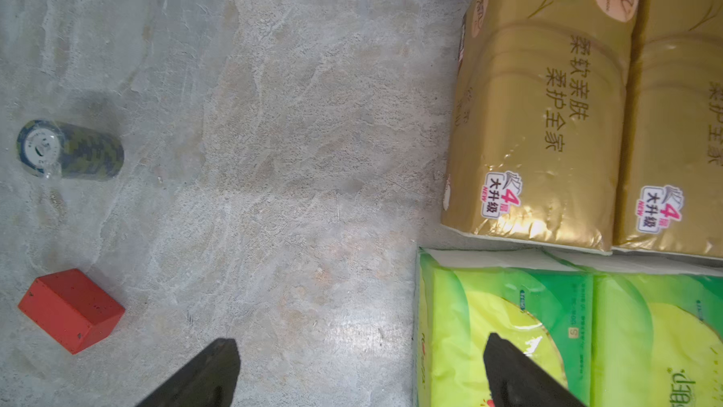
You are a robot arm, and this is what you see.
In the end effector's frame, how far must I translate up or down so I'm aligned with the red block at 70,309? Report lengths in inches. down by 3.1
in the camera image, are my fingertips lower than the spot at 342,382 no
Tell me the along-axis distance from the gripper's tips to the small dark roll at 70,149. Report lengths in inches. 4.8
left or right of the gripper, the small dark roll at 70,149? left
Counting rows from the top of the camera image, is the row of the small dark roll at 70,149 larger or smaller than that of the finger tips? smaller
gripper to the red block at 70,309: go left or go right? left
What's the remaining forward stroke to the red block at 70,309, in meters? 0.084
